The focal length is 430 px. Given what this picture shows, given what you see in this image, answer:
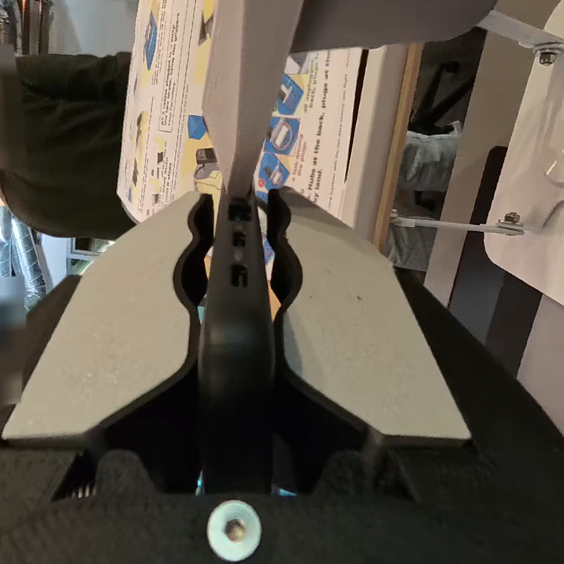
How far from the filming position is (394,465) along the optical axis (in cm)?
6.6

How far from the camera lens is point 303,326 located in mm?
82

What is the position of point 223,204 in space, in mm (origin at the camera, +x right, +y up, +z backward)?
(-16, 21, -108)

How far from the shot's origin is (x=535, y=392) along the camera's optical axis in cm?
36.9

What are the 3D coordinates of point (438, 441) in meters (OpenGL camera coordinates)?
(0.021, -0.022, -0.068)

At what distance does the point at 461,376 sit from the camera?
0.077 m

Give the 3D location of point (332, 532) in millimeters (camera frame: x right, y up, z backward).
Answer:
(5, -27, -54)

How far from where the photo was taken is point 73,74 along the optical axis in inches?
27.41

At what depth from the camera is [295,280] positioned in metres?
0.094

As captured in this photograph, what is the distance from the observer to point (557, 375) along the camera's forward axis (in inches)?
13.72

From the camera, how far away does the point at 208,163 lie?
14.13 inches

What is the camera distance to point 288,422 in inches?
2.99
